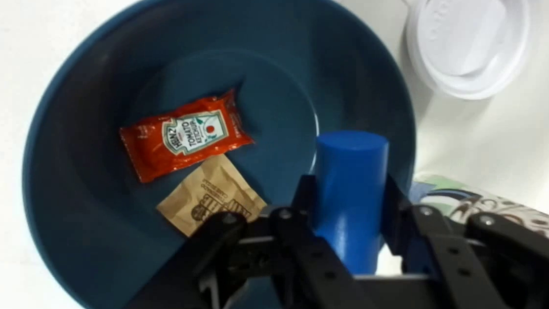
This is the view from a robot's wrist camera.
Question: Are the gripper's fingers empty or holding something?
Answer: Holding something

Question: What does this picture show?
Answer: It shows a gripper holding a blue cylinder above a dark-blue bowl with two small packets in it.

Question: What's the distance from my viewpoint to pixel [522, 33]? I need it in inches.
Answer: 9.1

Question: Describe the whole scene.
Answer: A black gripper holds a blue cylindrical object over a large dark-blue bowl on a white surface. Inside the bowl are a red Heinz tomato ketchup packet and a small brown packet. A white plastic lid and part of a patterned item sit to the right of the bowl.

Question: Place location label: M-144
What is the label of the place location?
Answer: The place location label is M-144.

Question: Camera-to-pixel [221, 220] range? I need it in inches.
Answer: 4.7

